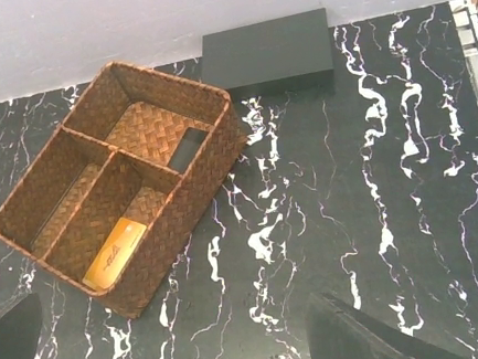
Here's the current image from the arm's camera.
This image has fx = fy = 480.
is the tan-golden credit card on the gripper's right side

nope

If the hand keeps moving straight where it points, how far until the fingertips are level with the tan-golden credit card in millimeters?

290 mm

